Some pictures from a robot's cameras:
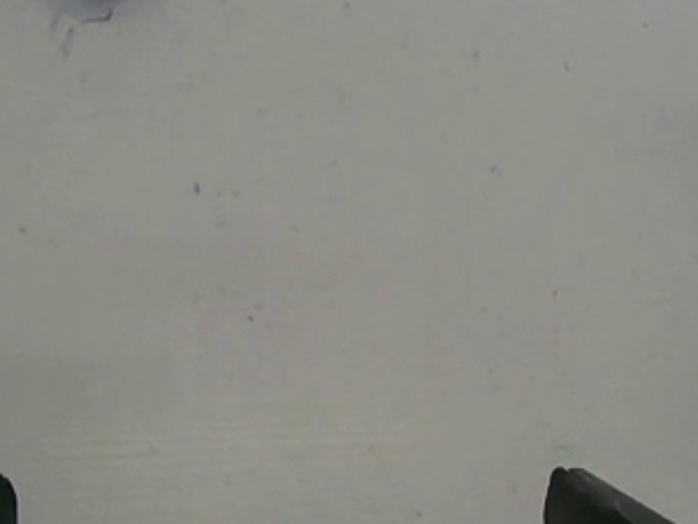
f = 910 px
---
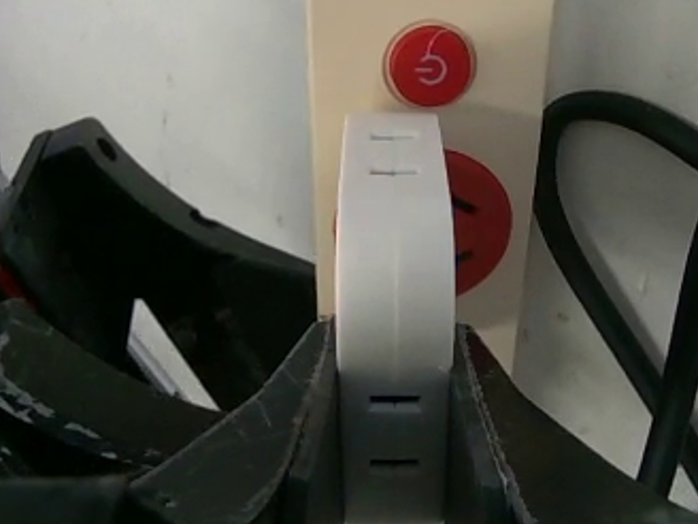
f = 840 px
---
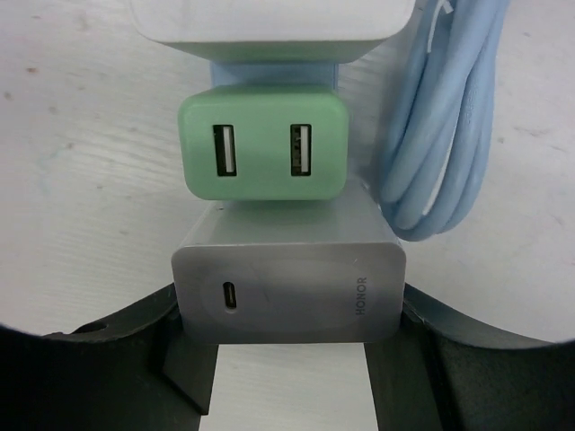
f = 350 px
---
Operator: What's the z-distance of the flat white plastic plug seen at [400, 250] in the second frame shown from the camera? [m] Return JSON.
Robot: {"result_m": 0.120}
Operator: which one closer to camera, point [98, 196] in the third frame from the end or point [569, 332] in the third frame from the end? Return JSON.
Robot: {"result": "point [98, 196] in the third frame from the end"}
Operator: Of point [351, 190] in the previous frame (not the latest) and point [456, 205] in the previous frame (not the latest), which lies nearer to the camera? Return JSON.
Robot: {"result": "point [351, 190] in the previous frame (not the latest)"}
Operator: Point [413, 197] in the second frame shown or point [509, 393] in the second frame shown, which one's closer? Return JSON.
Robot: {"result": "point [509, 393] in the second frame shown"}
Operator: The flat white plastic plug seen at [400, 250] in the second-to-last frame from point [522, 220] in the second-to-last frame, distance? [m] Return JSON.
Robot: {"result_m": 0.050}
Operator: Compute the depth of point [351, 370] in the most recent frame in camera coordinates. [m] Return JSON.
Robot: {"result_m": 0.198}
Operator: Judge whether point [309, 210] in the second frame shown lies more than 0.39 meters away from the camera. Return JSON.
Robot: {"result": false}
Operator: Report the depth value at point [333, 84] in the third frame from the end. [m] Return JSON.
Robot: {"result_m": 0.453}
